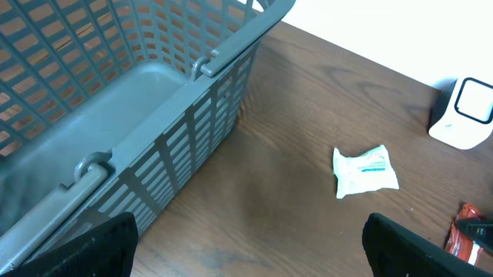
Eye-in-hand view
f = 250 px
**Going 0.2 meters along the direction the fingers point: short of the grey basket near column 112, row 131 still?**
Yes

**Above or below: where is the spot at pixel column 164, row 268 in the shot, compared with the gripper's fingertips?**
In the shot, the spot at pixel column 164, row 268 is below the gripper's fingertips.

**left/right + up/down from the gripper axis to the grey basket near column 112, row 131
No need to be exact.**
Go 0.23 meters left and 0.11 meters down.

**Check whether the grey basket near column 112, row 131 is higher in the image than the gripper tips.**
Yes.

